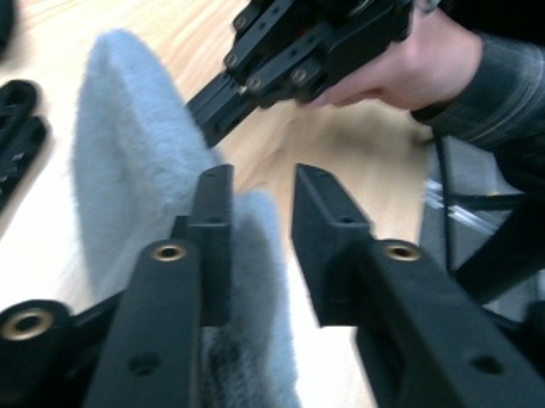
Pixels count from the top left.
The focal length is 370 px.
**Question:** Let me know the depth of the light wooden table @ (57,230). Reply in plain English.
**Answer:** That's 19.5 centimeters.

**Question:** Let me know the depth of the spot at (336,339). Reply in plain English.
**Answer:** That's 21.9 centimeters.

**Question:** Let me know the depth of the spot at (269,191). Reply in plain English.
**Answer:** That's 26.1 centimeters.

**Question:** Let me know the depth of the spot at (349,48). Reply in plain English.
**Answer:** That's 18.0 centimeters.

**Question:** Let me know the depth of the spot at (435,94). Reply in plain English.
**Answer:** That's 24.1 centimeters.

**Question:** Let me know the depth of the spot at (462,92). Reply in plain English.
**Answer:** That's 24.4 centimeters.

